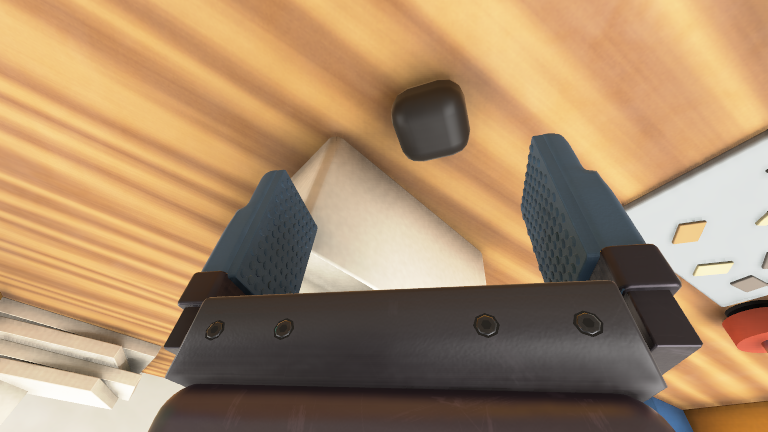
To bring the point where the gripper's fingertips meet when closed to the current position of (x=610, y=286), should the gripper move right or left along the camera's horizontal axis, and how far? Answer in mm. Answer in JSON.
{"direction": "right", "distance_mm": 34}

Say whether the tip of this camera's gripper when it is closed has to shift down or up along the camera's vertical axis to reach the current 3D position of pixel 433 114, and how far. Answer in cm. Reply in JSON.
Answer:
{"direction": "up", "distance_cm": 4.9}

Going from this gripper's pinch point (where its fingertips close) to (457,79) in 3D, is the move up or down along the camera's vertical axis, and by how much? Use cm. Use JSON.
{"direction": "up", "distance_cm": 7.8}

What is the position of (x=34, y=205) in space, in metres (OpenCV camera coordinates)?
(-0.402, -0.012, 0.351)

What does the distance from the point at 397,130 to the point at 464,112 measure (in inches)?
1.68

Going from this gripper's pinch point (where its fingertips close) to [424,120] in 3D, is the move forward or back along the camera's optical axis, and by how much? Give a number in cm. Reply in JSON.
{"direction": "forward", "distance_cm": 5.5}

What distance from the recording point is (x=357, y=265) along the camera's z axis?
0.19 metres

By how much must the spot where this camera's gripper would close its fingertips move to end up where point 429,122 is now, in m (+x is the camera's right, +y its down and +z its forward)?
(0.018, -0.045, 0.055)

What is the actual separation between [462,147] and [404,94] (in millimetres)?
50

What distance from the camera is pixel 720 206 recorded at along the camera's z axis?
241 mm

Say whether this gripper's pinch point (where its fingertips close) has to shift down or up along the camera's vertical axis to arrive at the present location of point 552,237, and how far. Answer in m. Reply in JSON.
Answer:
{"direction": "down", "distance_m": 0.018}

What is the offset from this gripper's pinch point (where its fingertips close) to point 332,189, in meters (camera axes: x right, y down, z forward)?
(-0.044, -0.006, 0.072)

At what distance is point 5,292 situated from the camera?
0.55 m

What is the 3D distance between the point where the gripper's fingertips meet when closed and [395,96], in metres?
0.11

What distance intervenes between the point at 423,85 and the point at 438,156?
0.05m

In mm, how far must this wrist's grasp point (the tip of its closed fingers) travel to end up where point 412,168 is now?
129

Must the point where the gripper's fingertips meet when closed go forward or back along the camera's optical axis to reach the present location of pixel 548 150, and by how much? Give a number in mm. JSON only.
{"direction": "back", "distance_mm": 30}

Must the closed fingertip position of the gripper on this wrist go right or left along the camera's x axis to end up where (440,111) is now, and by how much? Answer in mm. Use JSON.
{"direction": "right", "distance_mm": 24}

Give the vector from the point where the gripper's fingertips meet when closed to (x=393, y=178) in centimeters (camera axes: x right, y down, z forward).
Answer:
(-0.1, -2.1, 13.5)

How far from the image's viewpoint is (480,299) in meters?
0.06
